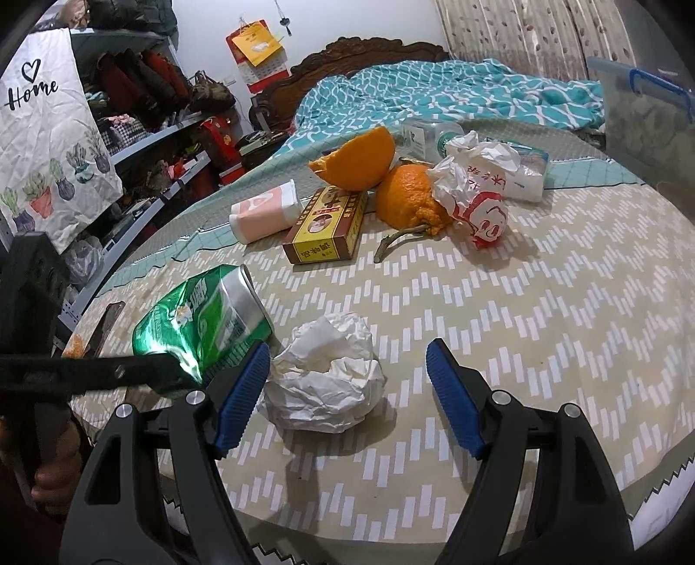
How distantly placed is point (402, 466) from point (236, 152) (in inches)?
90.39

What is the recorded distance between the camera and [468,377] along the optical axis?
81 mm

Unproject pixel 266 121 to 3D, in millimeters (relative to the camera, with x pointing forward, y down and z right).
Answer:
(1987, -1394, -708)

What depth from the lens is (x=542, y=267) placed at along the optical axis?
15.4 centimetres

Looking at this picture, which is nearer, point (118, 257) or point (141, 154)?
point (118, 257)

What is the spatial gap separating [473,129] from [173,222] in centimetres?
80.4

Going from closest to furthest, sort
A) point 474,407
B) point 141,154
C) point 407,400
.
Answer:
point 474,407, point 407,400, point 141,154

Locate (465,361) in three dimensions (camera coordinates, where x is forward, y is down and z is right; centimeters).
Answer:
(13.0, 4.5, 6.5)

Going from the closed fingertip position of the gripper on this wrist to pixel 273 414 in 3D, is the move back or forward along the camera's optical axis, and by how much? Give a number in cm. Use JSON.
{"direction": "back", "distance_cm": 2.1}

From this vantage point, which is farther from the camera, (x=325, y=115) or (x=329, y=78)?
(x=329, y=78)

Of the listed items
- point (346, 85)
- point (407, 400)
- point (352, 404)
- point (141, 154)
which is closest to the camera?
point (352, 404)

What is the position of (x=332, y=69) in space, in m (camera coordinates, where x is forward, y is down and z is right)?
(1.736, -1.753, -0.117)

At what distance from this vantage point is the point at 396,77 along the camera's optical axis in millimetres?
1572

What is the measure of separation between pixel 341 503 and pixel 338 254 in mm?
183

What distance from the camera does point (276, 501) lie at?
4.00 inches

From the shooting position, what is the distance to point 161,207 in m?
1.20

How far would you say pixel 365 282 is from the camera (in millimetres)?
202

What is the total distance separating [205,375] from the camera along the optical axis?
12.9 cm

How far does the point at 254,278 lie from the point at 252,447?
0.537 feet

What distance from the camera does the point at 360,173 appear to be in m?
0.24

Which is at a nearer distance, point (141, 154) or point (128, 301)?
point (128, 301)

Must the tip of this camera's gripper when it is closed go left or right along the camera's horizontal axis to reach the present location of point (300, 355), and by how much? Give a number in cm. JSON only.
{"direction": "left", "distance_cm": 2.1}

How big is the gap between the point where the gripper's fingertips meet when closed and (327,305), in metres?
0.07

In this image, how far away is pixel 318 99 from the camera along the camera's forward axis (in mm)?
1643

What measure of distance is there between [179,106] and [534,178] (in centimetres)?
222.5

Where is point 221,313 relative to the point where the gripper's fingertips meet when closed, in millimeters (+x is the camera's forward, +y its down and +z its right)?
(18, -16, -76)
